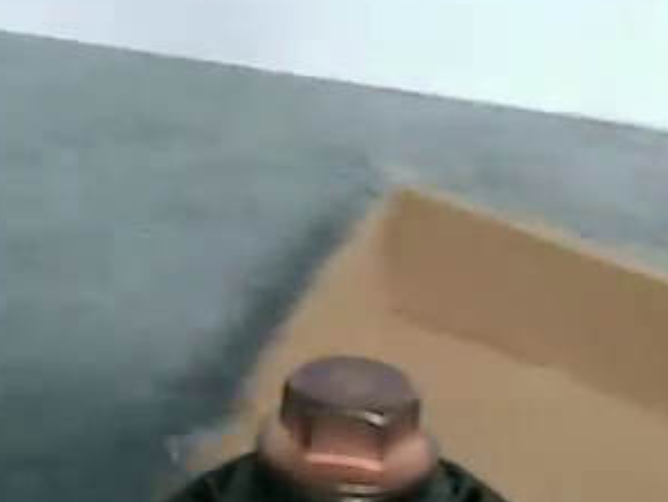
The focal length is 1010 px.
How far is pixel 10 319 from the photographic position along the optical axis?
30.0 cm

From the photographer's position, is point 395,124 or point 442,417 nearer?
point 442,417

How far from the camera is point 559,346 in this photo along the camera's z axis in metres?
0.274

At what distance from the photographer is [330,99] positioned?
363 mm

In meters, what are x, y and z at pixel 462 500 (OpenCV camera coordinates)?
(0.015, 0.029, 0.115)

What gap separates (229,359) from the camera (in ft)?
0.952

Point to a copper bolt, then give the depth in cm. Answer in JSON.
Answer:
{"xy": [350, 415], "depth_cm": 11.3}

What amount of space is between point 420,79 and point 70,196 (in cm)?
12.7

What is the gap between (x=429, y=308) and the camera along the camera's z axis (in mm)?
288

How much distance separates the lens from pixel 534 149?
34.7cm

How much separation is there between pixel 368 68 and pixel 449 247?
11.9cm

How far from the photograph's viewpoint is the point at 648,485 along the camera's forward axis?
0.852 ft

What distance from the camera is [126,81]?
1.214 ft

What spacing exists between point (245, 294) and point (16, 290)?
6.8 cm

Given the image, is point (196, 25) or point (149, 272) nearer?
point (149, 272)

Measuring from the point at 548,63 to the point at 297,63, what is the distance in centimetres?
9.0

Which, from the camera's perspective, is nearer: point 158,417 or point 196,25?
point 158,417

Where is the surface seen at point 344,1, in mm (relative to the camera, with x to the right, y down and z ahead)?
(4, -84, 346)
